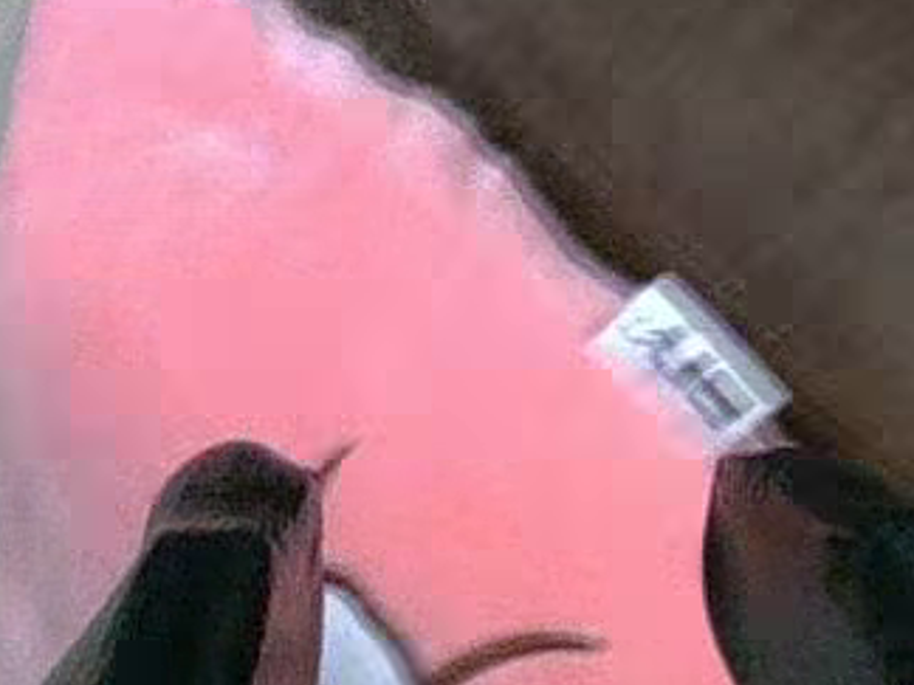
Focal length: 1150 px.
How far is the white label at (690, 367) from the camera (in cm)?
20.0
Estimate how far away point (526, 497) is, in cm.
19.0
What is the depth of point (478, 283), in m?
0.210
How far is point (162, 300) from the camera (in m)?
0.228
